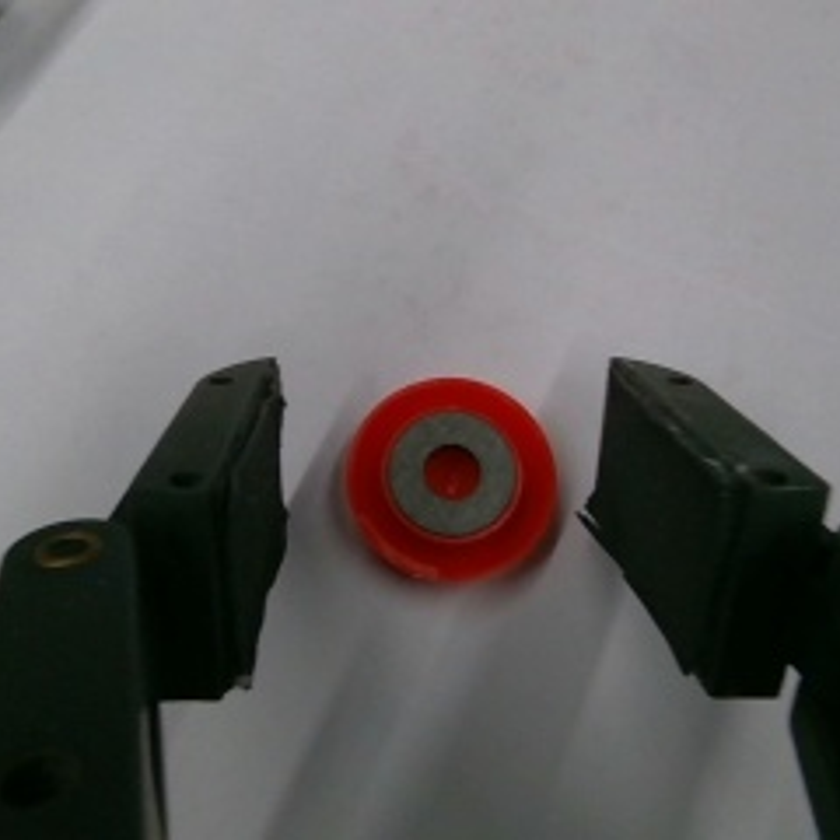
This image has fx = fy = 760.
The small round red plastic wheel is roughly 1.2 inches across.
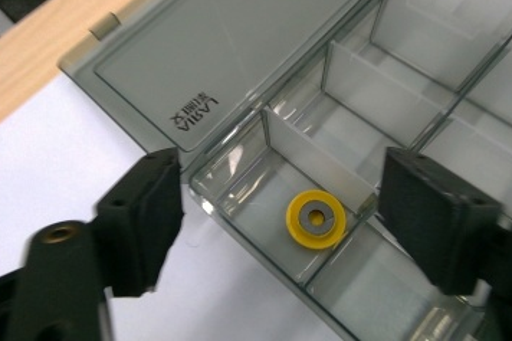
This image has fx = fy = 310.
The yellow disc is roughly 1.1 inches across.
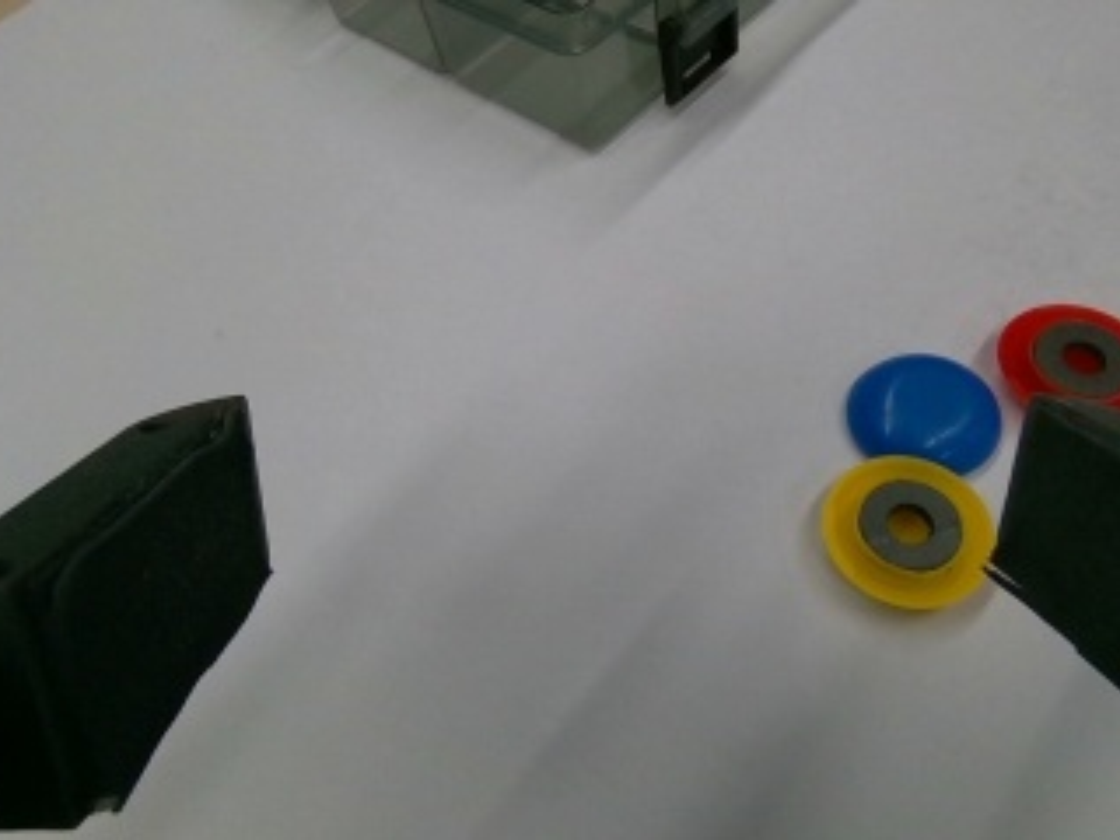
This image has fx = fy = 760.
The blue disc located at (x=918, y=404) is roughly 1.1 inches across.
